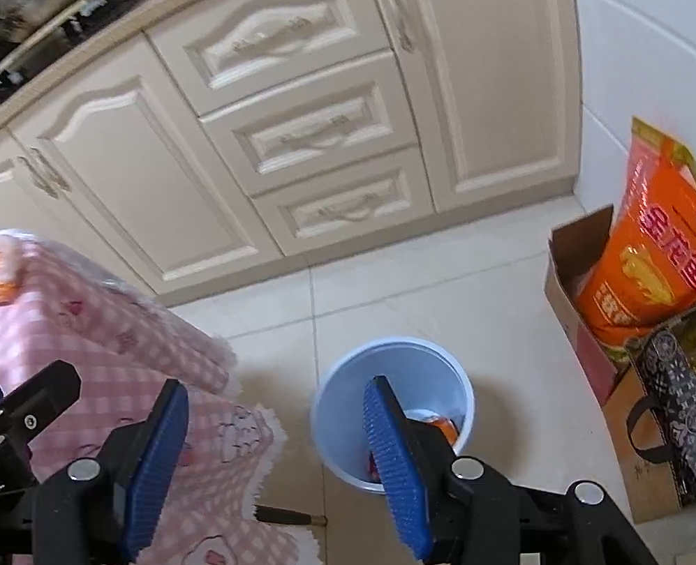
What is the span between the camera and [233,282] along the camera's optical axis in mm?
1186

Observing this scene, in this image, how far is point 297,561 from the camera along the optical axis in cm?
37.3

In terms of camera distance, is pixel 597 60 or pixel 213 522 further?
pixel 597 60

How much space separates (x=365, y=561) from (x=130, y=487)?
80.7 cm

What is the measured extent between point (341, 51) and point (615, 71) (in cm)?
53.7

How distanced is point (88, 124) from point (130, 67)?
6.67 inches

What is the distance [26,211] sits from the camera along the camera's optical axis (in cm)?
86.4

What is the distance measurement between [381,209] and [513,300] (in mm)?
384

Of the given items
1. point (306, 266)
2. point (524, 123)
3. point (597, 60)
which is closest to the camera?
point (597, 60)

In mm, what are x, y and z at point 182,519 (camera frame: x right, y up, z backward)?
(-127, -195, -293)

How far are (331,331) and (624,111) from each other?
0.837 meters

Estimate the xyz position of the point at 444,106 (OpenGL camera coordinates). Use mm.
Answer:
(209, 360, -827)

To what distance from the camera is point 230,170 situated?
891 mm

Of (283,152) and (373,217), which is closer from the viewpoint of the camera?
(283,152)

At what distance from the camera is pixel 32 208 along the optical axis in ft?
2.836

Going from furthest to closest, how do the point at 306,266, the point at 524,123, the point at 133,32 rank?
1. the point at 306,266
2. the point at 524,123
3. the point at 133,32

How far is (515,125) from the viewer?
2.883 feet

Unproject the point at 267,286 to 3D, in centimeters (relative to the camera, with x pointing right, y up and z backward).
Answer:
(-22.4, -1.0, -119.6)

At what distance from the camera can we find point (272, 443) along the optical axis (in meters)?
0.503

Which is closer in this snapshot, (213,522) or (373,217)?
(213,522)

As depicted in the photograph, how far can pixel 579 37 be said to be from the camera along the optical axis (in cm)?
70.5

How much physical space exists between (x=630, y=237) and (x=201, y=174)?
871 millimetres

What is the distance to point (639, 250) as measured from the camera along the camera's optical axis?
0.620 metres
